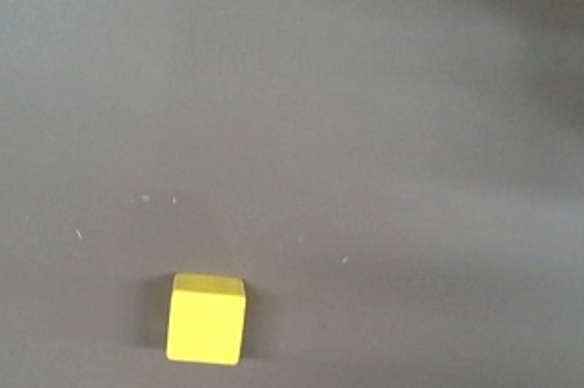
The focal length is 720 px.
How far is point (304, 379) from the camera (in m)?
0.547
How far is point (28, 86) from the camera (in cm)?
48.8
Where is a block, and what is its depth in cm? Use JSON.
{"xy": [203, 318], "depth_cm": 48.2}
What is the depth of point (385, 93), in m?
0.500
